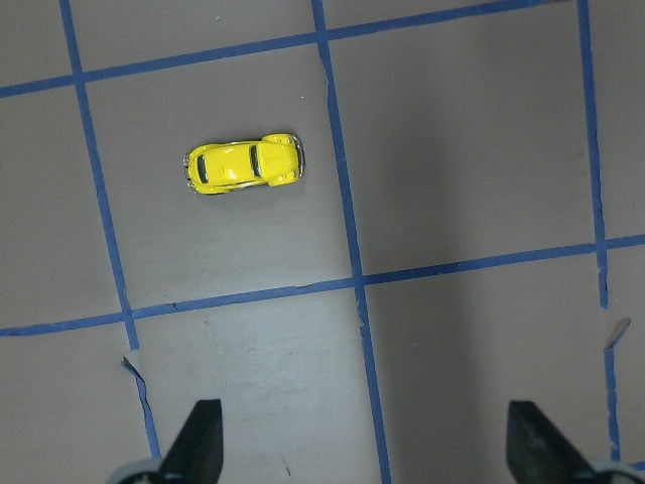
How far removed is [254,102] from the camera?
45.5 centimetres

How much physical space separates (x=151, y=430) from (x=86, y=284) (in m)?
0.171

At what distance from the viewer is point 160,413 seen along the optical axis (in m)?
0.499

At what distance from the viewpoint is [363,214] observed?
46.5cm

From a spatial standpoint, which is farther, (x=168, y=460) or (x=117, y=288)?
(x=117, y=288)

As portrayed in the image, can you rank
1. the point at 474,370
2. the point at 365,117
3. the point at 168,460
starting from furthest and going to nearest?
1. the point at 474,370
2. the point at 365,117
3. the point at 168,460

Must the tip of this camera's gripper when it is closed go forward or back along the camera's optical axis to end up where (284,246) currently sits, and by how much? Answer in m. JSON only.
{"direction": "forward", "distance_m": 0.312}

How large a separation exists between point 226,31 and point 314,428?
41.1 cm

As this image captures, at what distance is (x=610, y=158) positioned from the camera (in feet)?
1.474

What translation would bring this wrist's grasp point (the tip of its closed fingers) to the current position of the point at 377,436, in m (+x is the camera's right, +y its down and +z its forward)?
(0.042, 0.148, 0.334)

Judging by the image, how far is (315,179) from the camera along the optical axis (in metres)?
0.463

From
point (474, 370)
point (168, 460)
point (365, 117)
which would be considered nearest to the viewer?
point (168, 460)

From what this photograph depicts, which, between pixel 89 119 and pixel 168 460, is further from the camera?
pixel 89 119

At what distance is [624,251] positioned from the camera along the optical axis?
0.461 meters

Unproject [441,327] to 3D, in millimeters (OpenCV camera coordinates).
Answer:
(118, 88, 477)

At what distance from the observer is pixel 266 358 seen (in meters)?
0.487

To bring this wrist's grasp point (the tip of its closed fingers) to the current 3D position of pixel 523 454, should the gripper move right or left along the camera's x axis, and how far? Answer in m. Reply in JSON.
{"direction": "right", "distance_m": 0.044}

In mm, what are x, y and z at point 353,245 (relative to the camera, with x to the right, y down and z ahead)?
(26, 4, 469)

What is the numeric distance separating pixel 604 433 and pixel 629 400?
4.3 centimetres

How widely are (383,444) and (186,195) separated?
33.2 cm

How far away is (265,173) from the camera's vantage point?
43.3 centimetres

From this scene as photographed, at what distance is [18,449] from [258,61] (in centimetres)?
49.1

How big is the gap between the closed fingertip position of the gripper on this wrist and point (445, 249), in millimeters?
328

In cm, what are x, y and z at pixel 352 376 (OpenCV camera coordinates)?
(2.6, 14.1, 48.7)

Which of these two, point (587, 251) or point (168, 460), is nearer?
point (168, 460)

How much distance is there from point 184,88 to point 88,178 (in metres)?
0.134

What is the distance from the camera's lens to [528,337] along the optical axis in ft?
1.560
